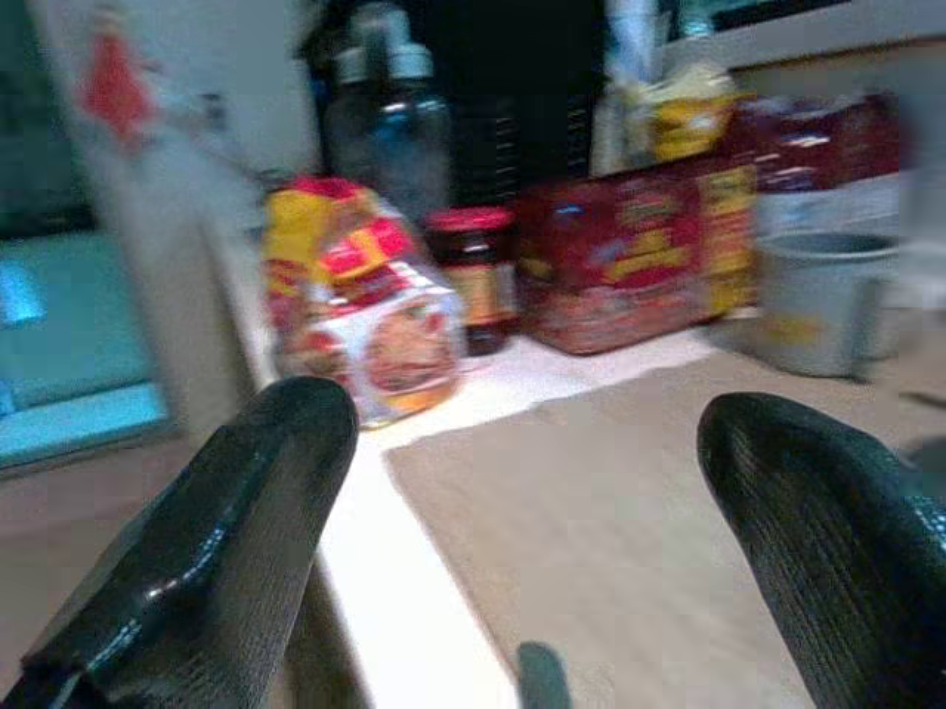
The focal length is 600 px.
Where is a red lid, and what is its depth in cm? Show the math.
Position in the image: (475, 217)
Edges: (427, 222), (513, 216)
Size in the image = sqrt((513 - 427)**2 + (222 - 216)**2) = 86 px
Actual size ~ 6.5 cm
Depth = focal length * actual size / size in the image = 600 * 6.5 / 86 = 45.3 cm
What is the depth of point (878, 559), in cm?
6.1
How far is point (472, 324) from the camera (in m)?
0.461
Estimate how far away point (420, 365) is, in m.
0.381
